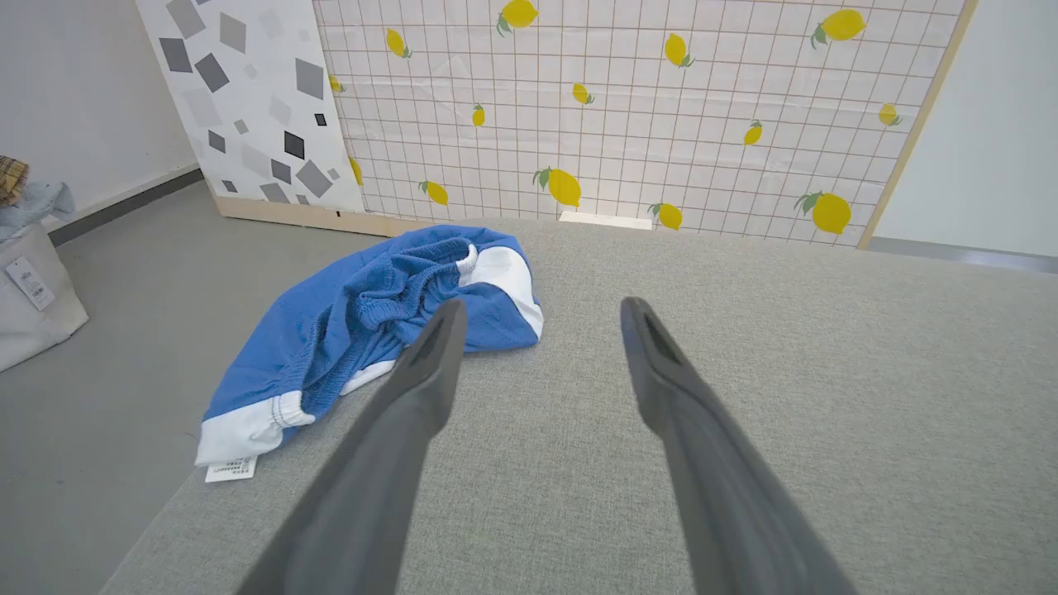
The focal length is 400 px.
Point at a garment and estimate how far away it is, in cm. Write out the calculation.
Location: (335, 329)
Opposite edges: (216, 390), (527, 265)
Span in the image = sqrt((527 - 216)^2 + (390 - 265)^2) = 335 px
Actual span: about 21.9 cm
Distance from the camera = focal length * actual span / span in the image = 400 * 21.9 / 335 = 26.1 cm
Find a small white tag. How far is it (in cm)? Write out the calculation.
Location: (236, 469)
Opposite edges: (205, 476), (255, 466)
Span in the image = sqrt((255 - 205)^2 + (476 - 466)^2) = 51 px
Actual span: about 2.9 cm
Distance from the camera = focal length * actual span / span in the image = 400 * 2.9 / 51 = 22.7 cm
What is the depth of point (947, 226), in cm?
94.6
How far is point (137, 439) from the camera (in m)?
0.663
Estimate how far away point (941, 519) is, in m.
0.186
